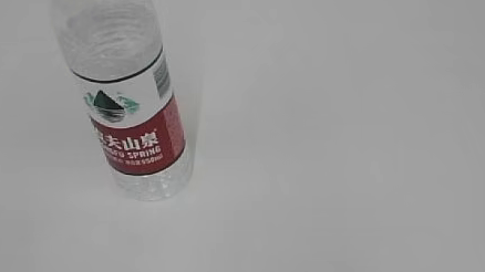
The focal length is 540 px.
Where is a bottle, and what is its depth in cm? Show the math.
Location: (122, 86)
Endpoints: (80, 88), (165, 62)
Size in the image = √((165 - 80)² + (88 - 62)²) = 89 px
Physical size ≈ 5.6 cm
Depth = focal length · physical size / size in the image = 540 · 5.6 / 89 = 34.0 cm
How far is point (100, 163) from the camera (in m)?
0.457
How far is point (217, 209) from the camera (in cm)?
41.9
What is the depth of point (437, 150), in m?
0.440
